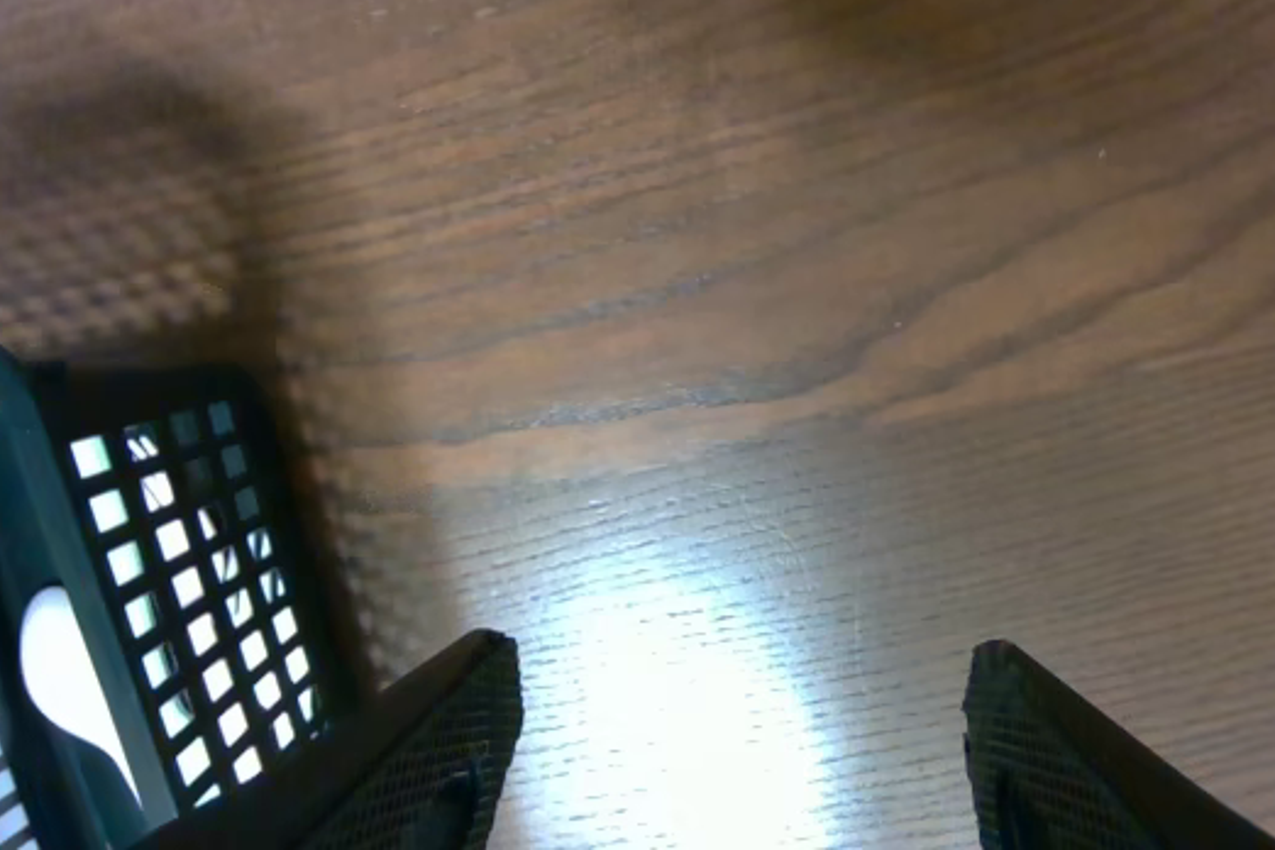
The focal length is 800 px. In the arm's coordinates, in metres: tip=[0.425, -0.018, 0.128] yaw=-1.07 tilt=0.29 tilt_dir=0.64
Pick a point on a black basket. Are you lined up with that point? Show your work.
Black basket: pixel (128, 504)
Where the gripper would land: (759, 458)
Offset right in the picture ≈ -0.139 m
Offset up in the picture ≈ 0.001 m
Picture right, in the arm's axes = (cos(yaw), sin(yaw)) = (cos(-1.07), sin(-1.07)) = (0.480, -0.877)
Picture up, in the arm's axes = (-sin(yaw), cos(yaw)) = (0.877, 0.480)
Move = offset right * picture right + offset up * picture up = -0.139 * (0.480, -0.877) + 0.001 * (0.877, 0.480) = (-0.066, 0.122) m
New position = tip + move = (0.425, -0.018) + (-0.066, 0.122) = (0.359, 0.104) m
Length of the move = sqrt((-0.066)^2 + 0.122^2) = 0.139 m
Lined up (within 0.02 m)? 0.139 >= 0.02, so no
